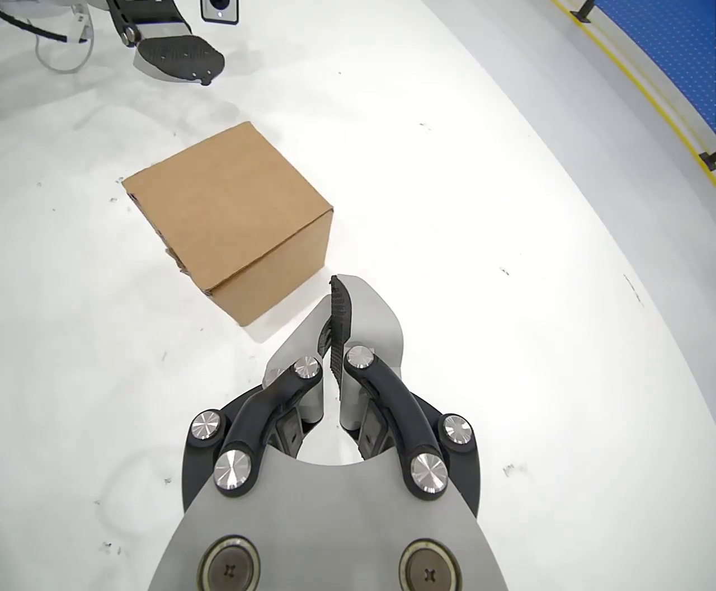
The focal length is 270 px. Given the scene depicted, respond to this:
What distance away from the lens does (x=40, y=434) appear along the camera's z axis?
6.83 inches

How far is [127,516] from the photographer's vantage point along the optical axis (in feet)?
0.545

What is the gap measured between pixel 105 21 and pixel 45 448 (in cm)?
47.3

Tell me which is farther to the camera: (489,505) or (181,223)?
(489,505)

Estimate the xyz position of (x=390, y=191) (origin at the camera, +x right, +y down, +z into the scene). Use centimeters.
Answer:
(4.6, -9.8, 25.6)

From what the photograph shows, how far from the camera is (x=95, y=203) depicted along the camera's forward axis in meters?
0.225

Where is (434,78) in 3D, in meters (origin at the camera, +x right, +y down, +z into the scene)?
(0.115, -0.261, 0.310)

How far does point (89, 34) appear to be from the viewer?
8.71 inches

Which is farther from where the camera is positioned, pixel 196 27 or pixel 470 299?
pixel 196 27

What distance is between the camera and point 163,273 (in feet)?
0.700

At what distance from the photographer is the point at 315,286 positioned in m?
0.222

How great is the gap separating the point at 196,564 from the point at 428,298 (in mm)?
211

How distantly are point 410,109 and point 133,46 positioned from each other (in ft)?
0.826

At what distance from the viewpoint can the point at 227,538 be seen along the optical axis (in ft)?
0.171

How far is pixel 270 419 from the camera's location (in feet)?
0.227

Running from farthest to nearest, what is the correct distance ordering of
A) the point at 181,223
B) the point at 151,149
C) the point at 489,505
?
the point at 151,149
the point at 489,505
the point at 181,223

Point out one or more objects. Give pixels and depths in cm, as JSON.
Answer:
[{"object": "carton", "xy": [236, 214], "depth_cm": 14.0}]

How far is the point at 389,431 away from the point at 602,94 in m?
2.487
